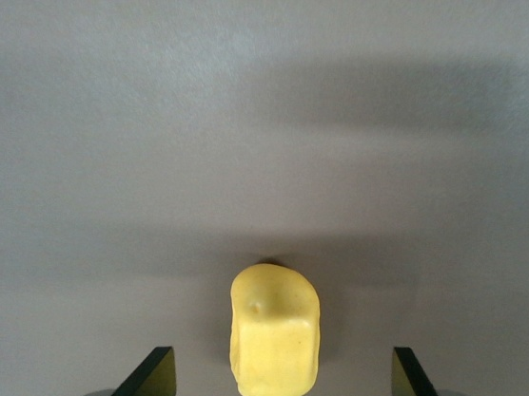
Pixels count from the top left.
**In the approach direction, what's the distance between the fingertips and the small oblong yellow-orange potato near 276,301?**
approx. 2.5cm

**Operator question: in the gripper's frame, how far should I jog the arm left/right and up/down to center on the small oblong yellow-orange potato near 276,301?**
0.5cm left and 2.5cm up

